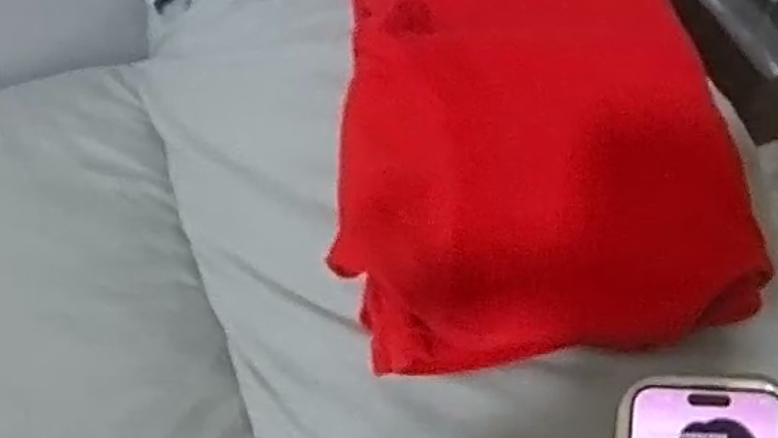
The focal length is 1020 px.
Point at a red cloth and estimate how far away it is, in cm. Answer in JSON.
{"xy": [542, 182], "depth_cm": 47.5}
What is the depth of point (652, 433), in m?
0.44
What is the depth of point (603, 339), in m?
0.46
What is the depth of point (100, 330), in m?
0.56
